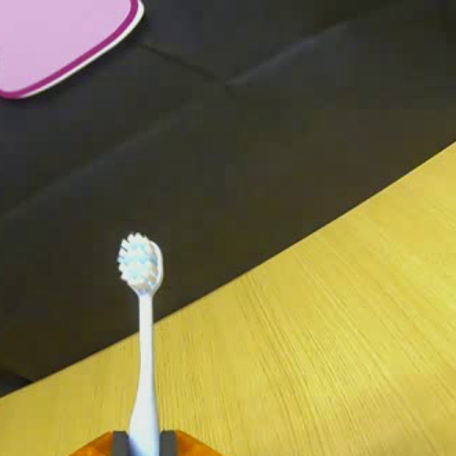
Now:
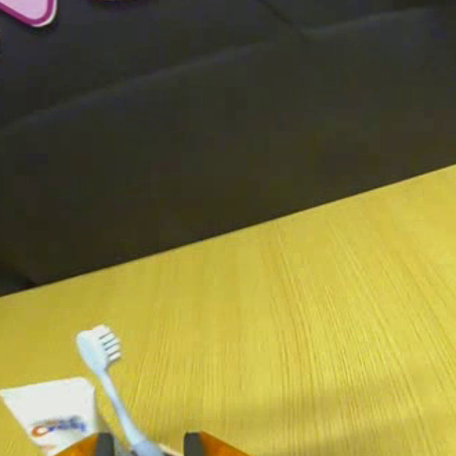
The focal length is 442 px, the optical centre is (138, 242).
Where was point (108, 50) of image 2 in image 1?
[36, 146]
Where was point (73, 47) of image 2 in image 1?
[3, 153]
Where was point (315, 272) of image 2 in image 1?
[300, 320]
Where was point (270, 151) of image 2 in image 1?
[223, 208]
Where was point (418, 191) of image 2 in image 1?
[379, 209]
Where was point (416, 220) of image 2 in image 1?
[385, 242]
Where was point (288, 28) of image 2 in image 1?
[208, 83]
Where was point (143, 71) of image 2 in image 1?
[76, 160]
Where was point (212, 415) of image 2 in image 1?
out of view
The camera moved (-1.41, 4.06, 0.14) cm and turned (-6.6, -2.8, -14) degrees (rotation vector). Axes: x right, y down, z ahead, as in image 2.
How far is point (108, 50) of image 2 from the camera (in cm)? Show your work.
Match in image 1: (36, 146)
Lens distortion: too large to triangulate
Estimated depth ≈ 36.6 cm
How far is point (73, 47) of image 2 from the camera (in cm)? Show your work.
Match in image 1: (3, 153)
Lens distortion: too large to triangulate
Estimated depth ≈ 36.6 cm
